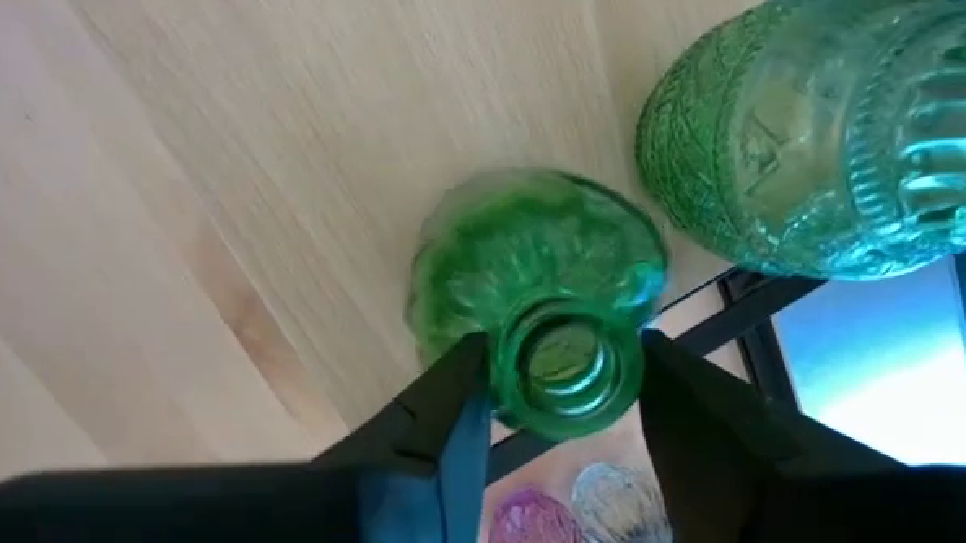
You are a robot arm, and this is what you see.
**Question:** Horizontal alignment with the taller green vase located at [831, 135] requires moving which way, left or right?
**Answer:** My answer: right.

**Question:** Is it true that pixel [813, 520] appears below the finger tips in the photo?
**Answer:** Yes.

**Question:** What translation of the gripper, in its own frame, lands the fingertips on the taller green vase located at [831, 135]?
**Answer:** Move 0.056 m right, 0.044 m up and 0.014 m forward.

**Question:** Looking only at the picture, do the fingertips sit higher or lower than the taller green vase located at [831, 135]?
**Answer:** The fingertips are lower in the picture.

